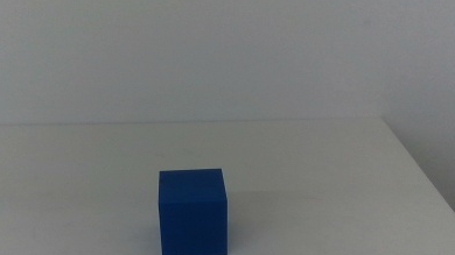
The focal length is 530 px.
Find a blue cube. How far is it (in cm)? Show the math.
Position in the image: (193, 213)
Endpoints: (159, 213), (226, 213)
Apparent size = 226 − 159 = 67 px
Physical size ≈ 4.9 cm
Depth = focal length × physical size / apparent size = 530 × 4.9 / 67 = 38.8 cm
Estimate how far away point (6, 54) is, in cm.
62.4
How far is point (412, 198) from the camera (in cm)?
47.2
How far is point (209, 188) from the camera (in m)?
0.395
